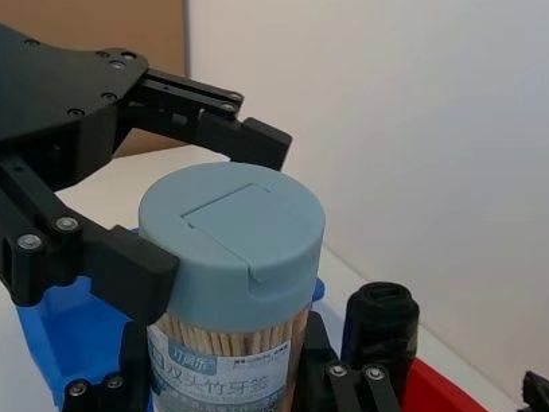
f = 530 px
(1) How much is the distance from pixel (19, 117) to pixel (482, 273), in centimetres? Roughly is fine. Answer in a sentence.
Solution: The Euclidean distance from pixel (19, 117) to pixel (482, 273) measures 43cm.
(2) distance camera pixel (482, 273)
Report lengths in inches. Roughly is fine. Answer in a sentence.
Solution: From the lens, pixel (482, 273) is about 19in away.
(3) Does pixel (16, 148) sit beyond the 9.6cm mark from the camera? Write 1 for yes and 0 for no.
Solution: 1
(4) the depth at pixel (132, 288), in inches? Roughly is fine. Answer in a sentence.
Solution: Along the camera's viewing axis, pixel (132, 288) is 5in out.
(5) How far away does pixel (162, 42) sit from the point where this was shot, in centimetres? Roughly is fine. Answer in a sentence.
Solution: Measured from the camera, pixel (162, 42) is 85cm away.
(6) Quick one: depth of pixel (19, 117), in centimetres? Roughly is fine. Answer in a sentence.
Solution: From where the picture was taken, pixel (19, 117) is about 14cm away.
